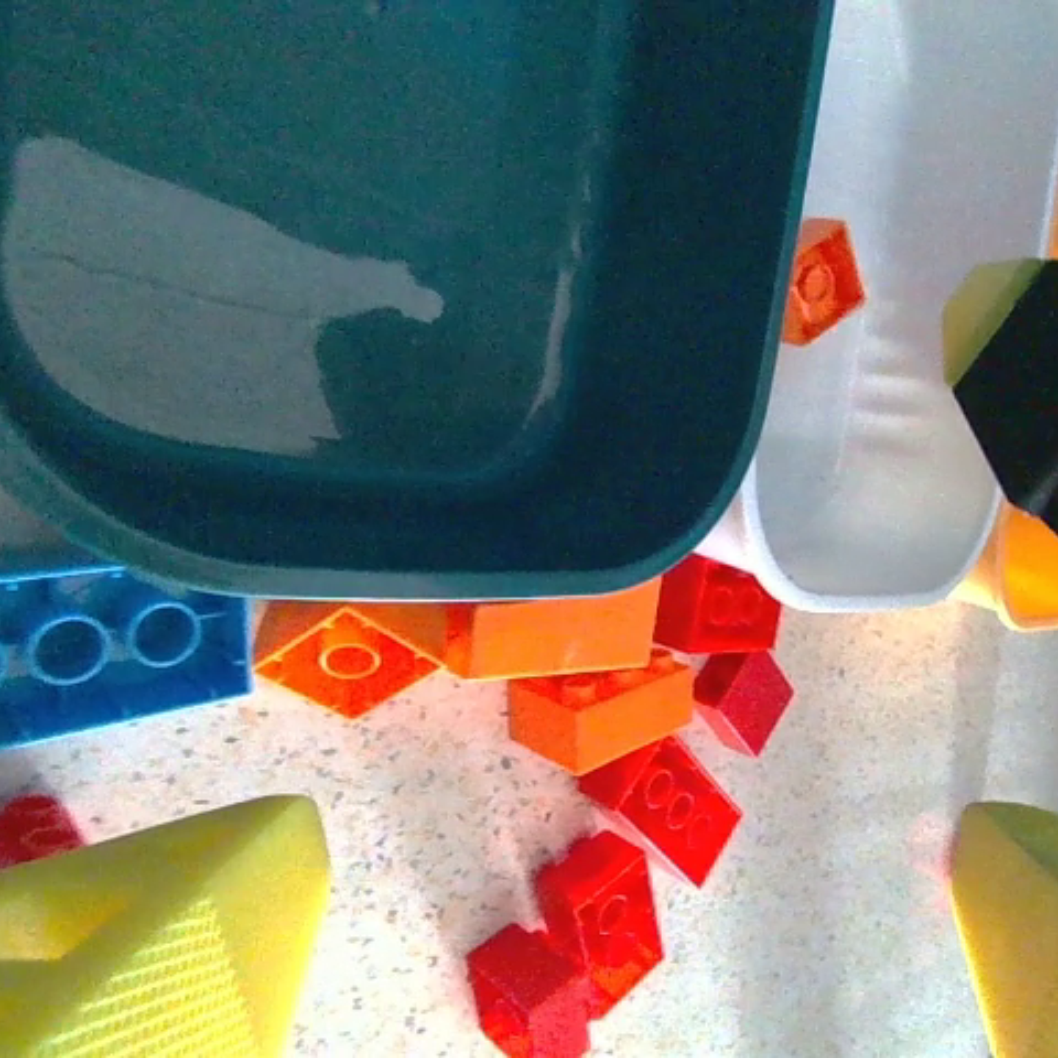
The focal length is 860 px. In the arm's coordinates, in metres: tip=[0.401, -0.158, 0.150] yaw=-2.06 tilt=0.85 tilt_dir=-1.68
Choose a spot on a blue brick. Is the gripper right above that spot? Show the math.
Blue brick: pixel (65, 651)
Where the gripper would land: (226, 626)
Offset right in the image ≈ -0.028 m
Offset up in the image ≈ 0.001 m
Image right, in the arm's axes = (cos(yaw), sin(yaw)) = (cos(-2.06), sin(-2.06)) = (-0.470, -0.883)
Image up, in the arm's axes = (-sin(yaw), cos(yaw)) = (0.883, -0.470)
Move = offset right * image right + offset up * image up = -0.028 * (-0.470, -0.883) + 0.001 * (0.883, -0.470) = (0.014, 0.024) m
New position = tip + move = (0.401, -0.158) + (0.014, 0.024) = (0.415, -0.134) m
Distance to move = sqrt(0.014^2 + 0.024^2) = 0.028 m
Lined up (within 0.02 m)? 0.028 >= 0.02, so no
